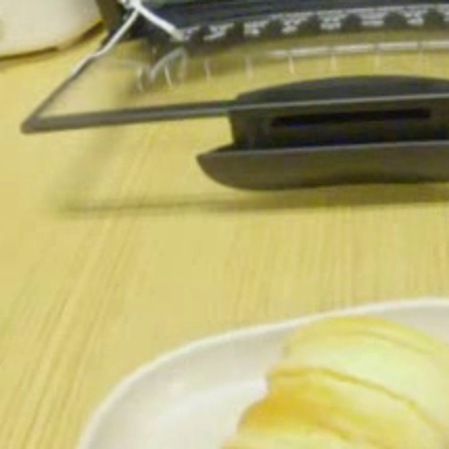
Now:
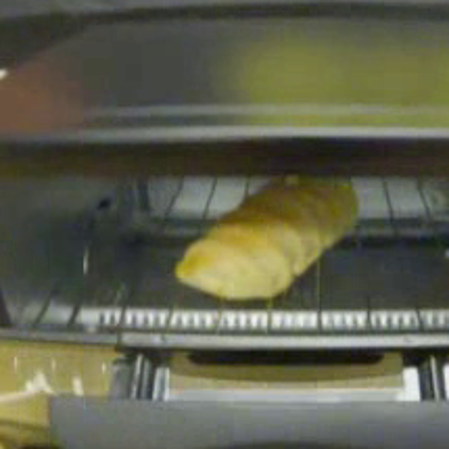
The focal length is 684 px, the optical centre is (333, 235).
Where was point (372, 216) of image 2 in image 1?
out of view
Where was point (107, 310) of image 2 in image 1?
out of view
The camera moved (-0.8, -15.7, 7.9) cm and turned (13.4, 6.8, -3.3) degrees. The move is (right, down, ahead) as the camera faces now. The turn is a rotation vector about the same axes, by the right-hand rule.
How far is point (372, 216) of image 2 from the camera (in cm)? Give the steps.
In image 1: out of view, so can't triangulate
Depth ≈ 43.6 cm
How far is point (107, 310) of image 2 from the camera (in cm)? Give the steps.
In image 1: out of view, so can't triangulate
Depth ≈ 33.5 cm
